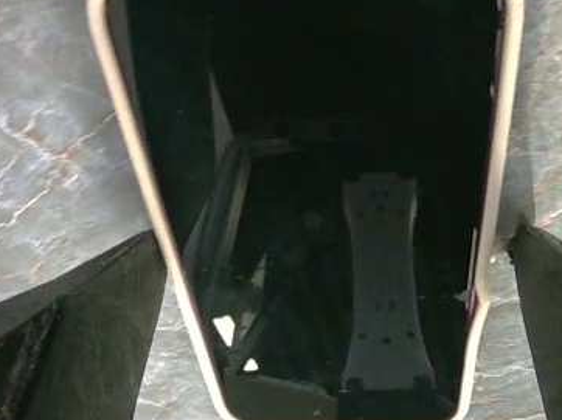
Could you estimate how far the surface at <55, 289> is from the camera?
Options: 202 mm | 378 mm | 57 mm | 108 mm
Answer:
108 mm
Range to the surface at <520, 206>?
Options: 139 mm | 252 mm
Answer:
139 mm
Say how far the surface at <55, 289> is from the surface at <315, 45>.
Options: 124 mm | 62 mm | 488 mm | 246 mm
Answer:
62 mm
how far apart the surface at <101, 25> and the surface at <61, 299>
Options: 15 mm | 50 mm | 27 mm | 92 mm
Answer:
50 mm
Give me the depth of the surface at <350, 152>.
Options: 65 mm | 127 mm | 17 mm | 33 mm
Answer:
127 mm
